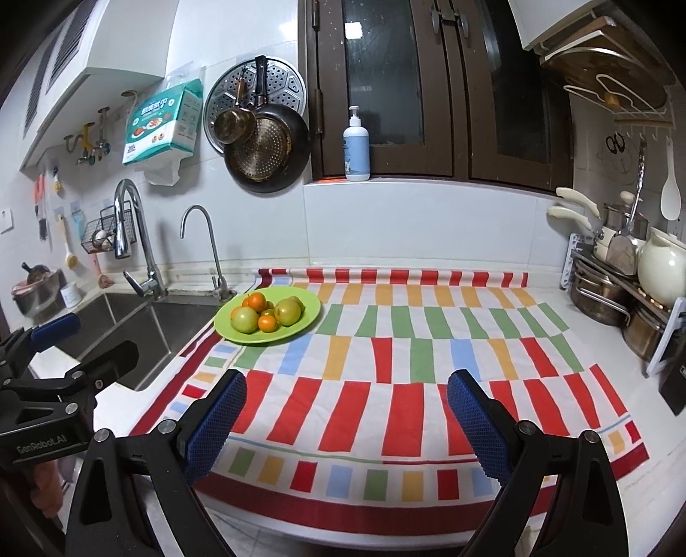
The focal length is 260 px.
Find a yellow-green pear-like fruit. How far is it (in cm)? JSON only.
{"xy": [287, 312], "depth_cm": 47.0}
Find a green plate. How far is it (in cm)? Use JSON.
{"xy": [307, 319], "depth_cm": 48.4}
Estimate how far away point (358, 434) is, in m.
0.28
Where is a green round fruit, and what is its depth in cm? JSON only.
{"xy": [245, 320], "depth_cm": 45.4}
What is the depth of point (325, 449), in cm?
25.9
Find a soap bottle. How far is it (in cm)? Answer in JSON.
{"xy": [356, 146], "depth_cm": 54.0}
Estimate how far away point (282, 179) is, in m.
0.57
